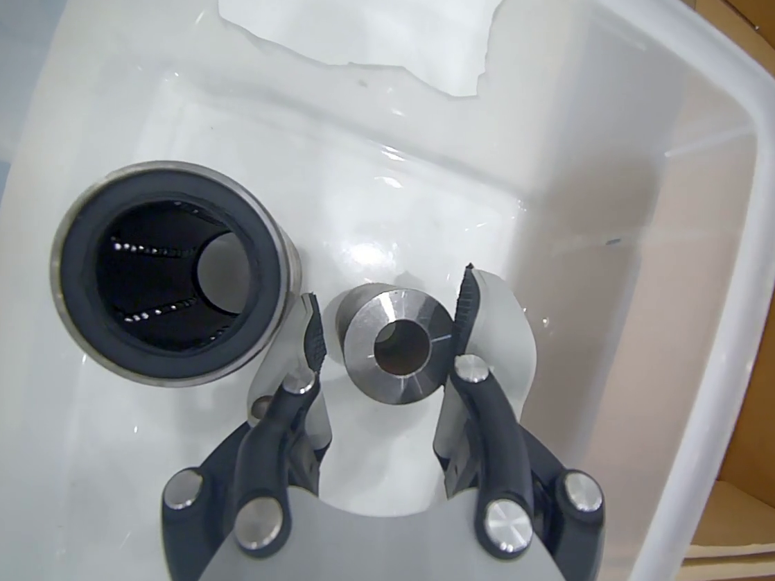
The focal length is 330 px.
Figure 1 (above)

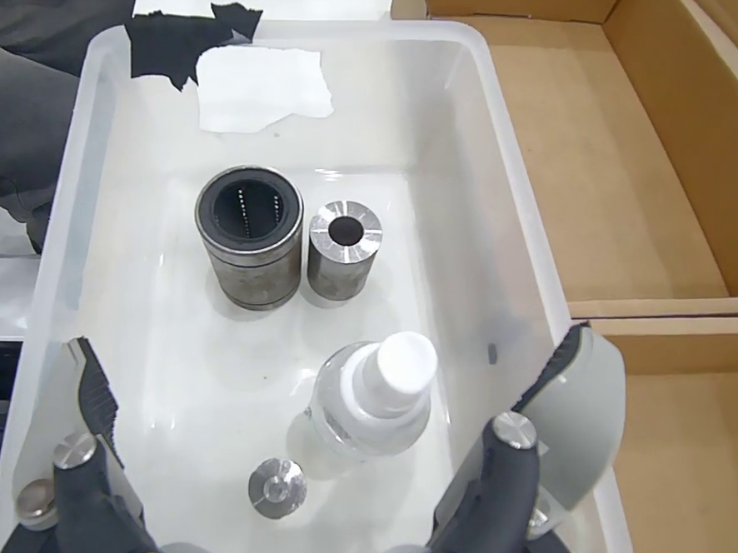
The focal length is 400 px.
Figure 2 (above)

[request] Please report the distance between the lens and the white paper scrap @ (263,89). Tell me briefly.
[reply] Somewhere near 0.223 m.
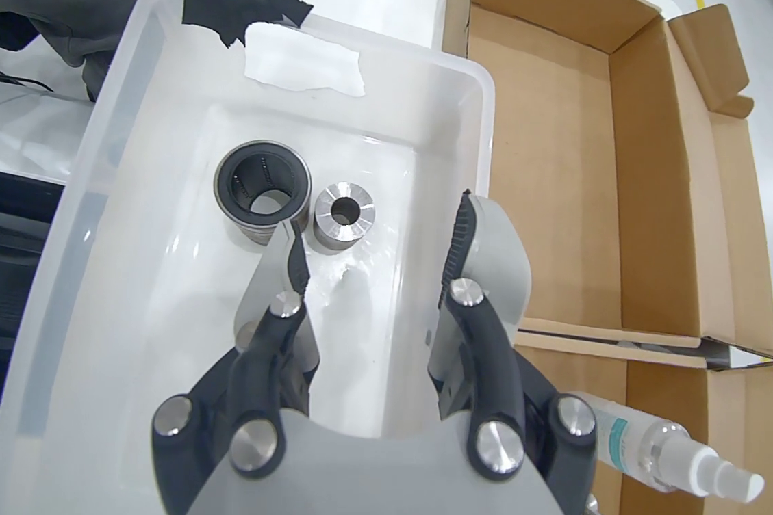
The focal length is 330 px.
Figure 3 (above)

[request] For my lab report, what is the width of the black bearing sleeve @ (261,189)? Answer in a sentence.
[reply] My estimate is 0.054 m.
